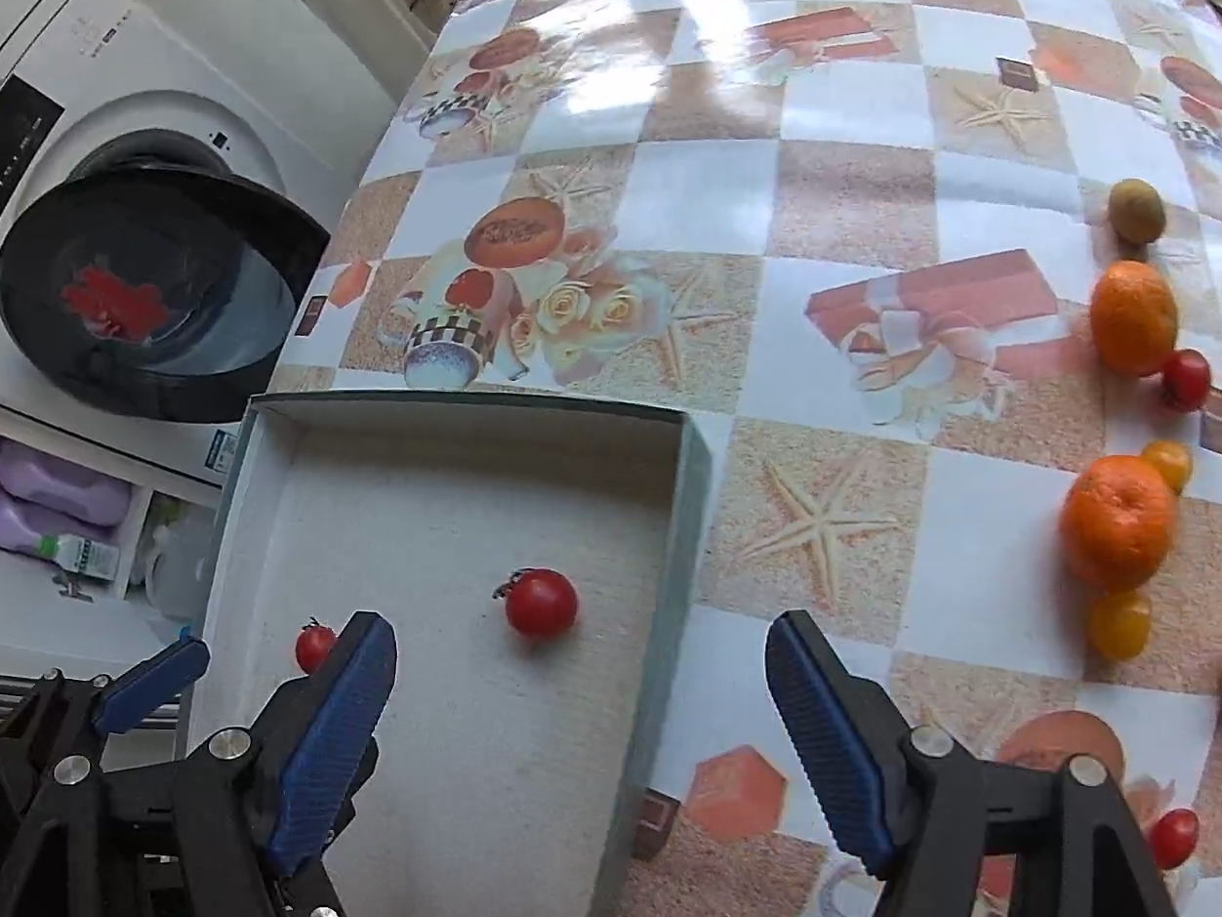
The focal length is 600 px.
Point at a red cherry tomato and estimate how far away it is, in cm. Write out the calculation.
Location: (542, 599)
Endpoints: (524, 569), (556, 636)
Span in the image = √((556 - 524)² + (636 - 569)²) = 74 px
True span ≈ 2.3 cm
Depth = focal length · true span / span in the image = 600 · 2.3 / 74 = 18.6 cm
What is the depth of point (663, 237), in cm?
22.4
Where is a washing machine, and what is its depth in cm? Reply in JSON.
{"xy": [113, 232], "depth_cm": 41.6}
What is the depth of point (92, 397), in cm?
64.1
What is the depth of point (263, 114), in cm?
75.3
